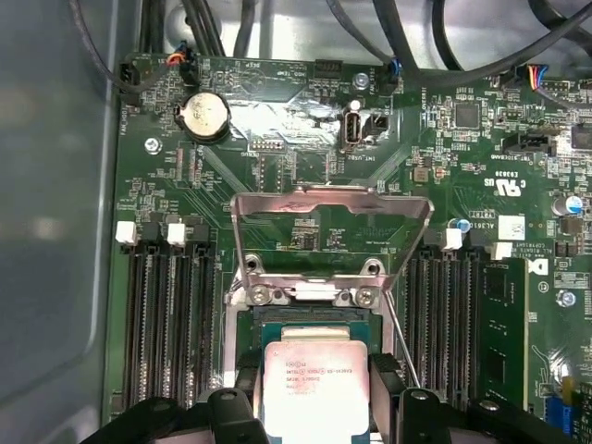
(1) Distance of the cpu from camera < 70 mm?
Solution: nope
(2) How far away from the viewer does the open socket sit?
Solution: 155 mm
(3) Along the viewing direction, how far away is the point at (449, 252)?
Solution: 160 mm
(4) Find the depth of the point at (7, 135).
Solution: 102 mm
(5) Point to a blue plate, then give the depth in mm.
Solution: No blue plate in view, so I can't say.
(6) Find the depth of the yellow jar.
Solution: This image doesn't seem to have a yellow jar in it.
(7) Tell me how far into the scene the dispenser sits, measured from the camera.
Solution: I can't spot any dispenser.
